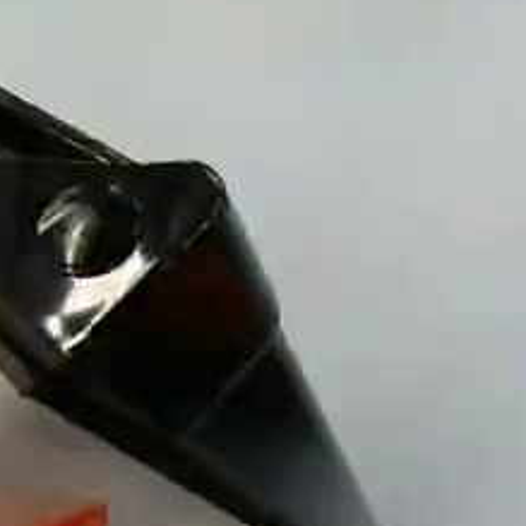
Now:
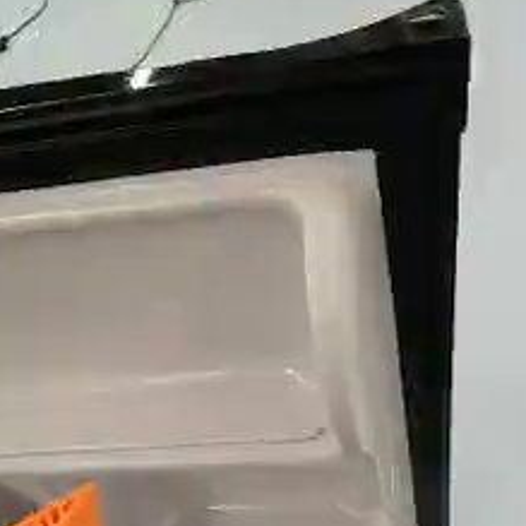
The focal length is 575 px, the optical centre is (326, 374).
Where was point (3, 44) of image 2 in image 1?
out of view
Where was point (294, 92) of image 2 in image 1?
moved
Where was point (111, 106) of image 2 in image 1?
moved
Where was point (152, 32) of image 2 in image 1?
out of view
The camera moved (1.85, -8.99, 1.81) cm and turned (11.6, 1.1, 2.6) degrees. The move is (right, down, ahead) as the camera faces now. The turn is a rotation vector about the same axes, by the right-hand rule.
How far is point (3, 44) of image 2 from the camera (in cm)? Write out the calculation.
In image 1: out of view, so can't triangulate
Estimated depth: about 237.6 cm
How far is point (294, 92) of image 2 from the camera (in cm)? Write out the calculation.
In image 1: it moved, so can't triangulate
Estimated depth: about 20.6 cm
